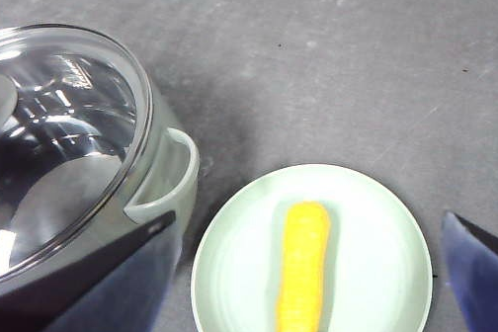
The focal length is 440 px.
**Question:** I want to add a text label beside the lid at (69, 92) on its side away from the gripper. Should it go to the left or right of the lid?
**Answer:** Left.

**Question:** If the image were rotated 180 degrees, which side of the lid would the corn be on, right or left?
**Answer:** Left.

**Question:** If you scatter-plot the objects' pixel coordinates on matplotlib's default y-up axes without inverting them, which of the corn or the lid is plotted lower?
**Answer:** The lid.

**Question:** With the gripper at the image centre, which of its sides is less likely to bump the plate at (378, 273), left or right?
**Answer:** Left.

